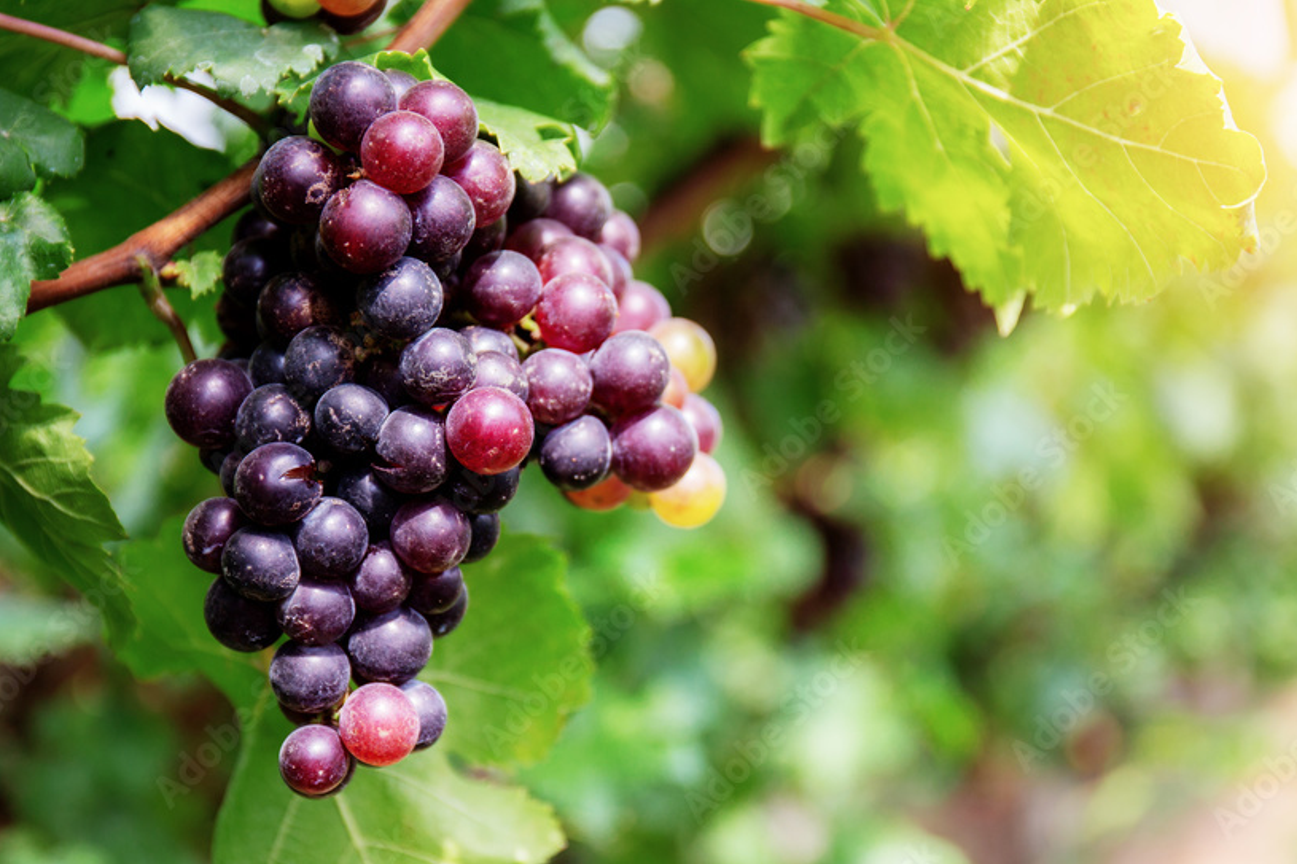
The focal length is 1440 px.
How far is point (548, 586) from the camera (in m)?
0.41
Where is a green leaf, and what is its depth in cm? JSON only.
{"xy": [26, 465], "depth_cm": 33.1}
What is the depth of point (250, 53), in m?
0.33
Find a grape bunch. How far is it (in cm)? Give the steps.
Location: (414, 400)
Endpoints: (293, 788), (497, 151)
Size in the image = √((497 − 293)² + (788 − 151)²) = 669 px
Actual size ≈ 14.9 cm
Distance from the camera = focal length × actual size ÷ size in the image = 1440 × 14.9 ÷ 669 = 32.1 cm
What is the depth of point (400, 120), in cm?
30.3
